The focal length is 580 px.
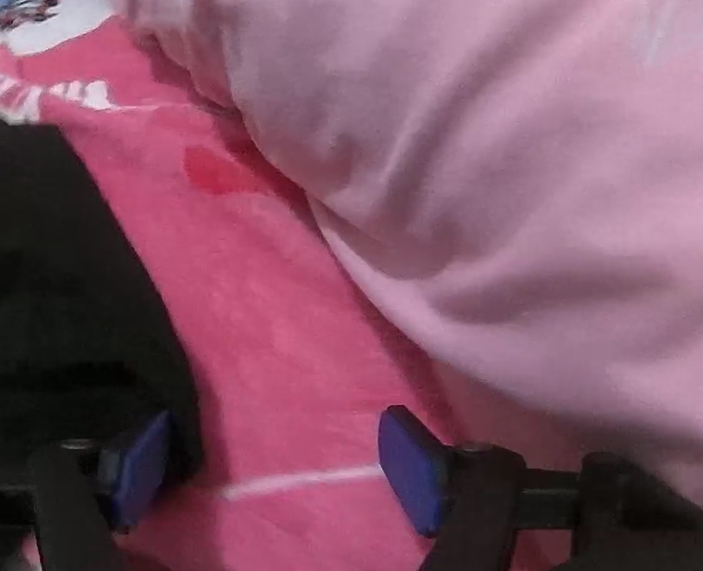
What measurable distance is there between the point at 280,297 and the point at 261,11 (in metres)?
0.092

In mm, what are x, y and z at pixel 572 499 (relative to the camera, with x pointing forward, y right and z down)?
(82, 35, 32)

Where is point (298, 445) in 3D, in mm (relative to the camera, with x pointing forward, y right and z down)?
(168, -15, 46)

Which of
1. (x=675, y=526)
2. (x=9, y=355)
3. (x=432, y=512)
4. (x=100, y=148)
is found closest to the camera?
(x=675, y=526)

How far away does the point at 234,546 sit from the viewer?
147mm

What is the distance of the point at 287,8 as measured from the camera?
0.147m

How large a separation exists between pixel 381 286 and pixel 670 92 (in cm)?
9.5

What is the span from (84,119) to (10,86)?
73 millimetres

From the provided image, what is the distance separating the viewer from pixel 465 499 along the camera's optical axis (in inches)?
3.15

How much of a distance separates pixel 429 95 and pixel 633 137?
46 mm

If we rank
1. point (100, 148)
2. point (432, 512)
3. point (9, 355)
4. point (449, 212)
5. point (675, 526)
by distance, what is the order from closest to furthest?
point (675, 526), point (432, 512), point (449, 212), point (9, 355), point (100, 148)

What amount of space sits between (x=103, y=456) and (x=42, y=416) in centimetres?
7.4

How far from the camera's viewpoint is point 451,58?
11.5 centimetres

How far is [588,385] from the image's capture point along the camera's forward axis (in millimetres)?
108

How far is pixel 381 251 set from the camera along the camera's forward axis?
0.162 metres

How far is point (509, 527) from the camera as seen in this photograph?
7.2cm

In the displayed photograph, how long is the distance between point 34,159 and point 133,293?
8.7 cm

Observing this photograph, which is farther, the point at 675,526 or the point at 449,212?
the point at 449,212

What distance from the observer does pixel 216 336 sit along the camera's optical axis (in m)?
0.185

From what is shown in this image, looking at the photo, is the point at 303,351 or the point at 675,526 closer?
the point at 675,526

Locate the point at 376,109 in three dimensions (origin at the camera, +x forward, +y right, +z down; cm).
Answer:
(13.6, 0.7, -4.1)

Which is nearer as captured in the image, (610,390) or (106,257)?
(610,390)

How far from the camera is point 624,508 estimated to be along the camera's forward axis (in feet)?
0.261
